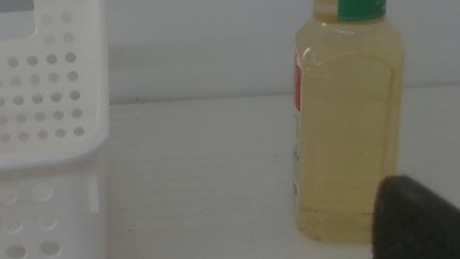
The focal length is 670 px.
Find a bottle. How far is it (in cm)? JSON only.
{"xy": [349, 45], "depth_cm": 36.2}
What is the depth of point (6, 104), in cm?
52.1
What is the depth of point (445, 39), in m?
0.628
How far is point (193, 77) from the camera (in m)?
0.645
